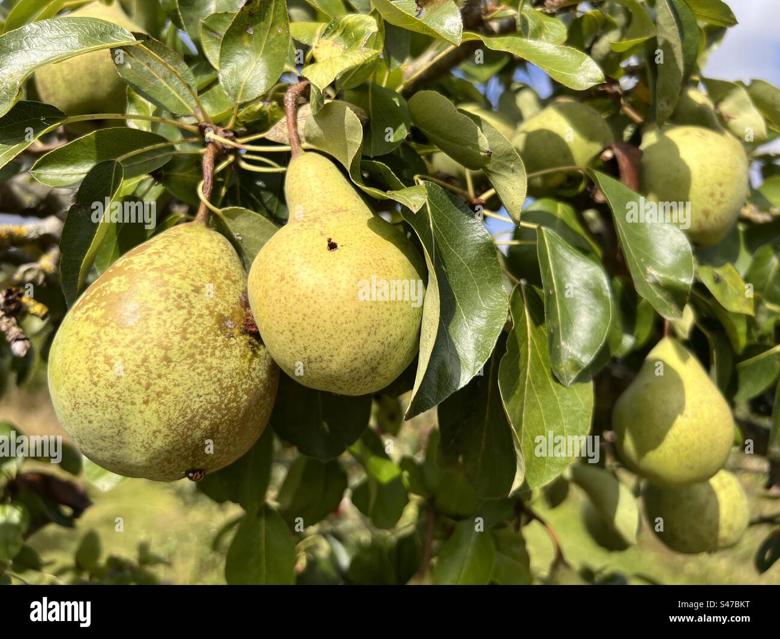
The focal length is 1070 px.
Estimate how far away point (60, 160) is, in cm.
41.4
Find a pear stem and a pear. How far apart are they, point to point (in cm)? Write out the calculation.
Pear stem: at (207, 182), depth: about 39.9 cm
Pear: at (163, 360), depth: about 35.4 cm
Gap in the image plane: about 6.6 cm
Depth gap = 39.9 - 35.4 = 4.5 cm
Total distance = sqrt(gap in the image plane^2 + depth gap^2) = sqrt(6.6^2 + 4.5^2) = 8.0 cm
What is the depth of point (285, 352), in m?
0.354
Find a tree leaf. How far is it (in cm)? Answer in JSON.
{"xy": [455, 299], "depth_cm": 37.6}
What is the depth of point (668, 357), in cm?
53.0
